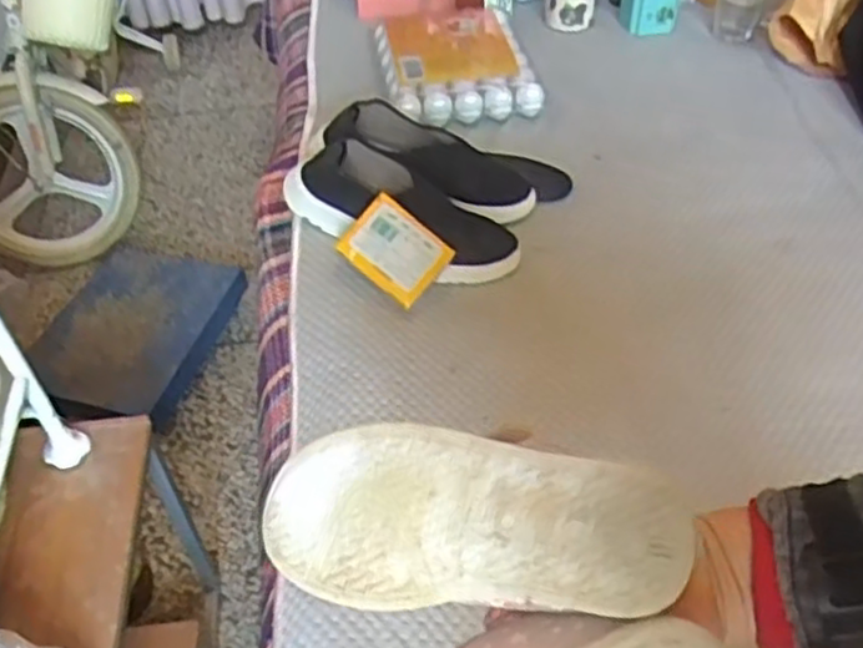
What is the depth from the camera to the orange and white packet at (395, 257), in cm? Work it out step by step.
Edge pixels: (357, 219), (433, 283)
Actual size across the view ≈ 11.3 cm
Size in the image = √((433 - 357)² + (283 - 219)²) = 99 px
Focal length ≈ 860 px
Distance from the camera = focal length · actual size / size in the image = 860 · 11.3 / 99 = 98.2 cm
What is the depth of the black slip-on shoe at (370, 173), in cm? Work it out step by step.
Edge pixels: (299, 163), (510, 273)
Actual size across the view ≈ 29.1 cm
Size in the image = √((510 - 299)² + (273 - 163)²) = 238 px
Distance from the camera = focal length · actual size / size in the image = 860 · 29.1 / 238 = 105.2 cm
